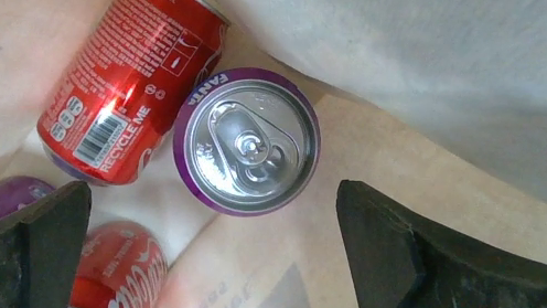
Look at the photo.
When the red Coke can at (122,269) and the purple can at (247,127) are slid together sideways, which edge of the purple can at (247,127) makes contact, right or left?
Left

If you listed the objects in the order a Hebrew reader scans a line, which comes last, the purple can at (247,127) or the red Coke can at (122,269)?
The red Coke can

